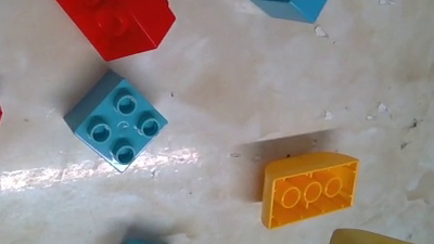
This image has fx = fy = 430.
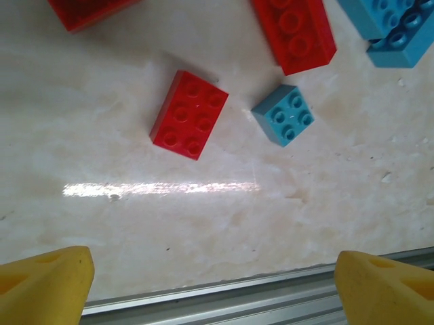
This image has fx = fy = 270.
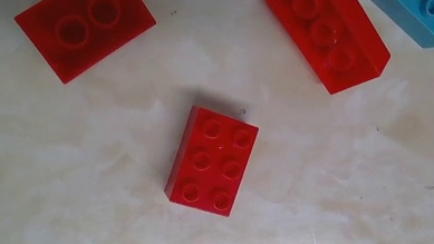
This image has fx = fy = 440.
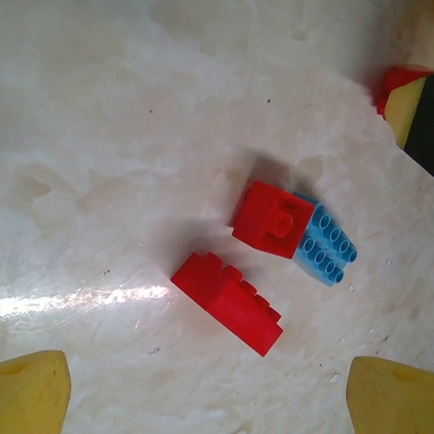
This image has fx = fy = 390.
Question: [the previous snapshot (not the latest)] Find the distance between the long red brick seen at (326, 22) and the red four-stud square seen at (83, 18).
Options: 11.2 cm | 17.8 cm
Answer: 11.2 cm

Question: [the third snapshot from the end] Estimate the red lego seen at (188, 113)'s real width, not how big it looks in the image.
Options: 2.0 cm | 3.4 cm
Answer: 3.4 cm

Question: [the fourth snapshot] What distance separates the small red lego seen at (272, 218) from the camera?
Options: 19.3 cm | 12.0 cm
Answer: 19.3 cm

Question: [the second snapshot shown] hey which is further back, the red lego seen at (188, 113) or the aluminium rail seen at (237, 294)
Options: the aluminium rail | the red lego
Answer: the aluminium rail

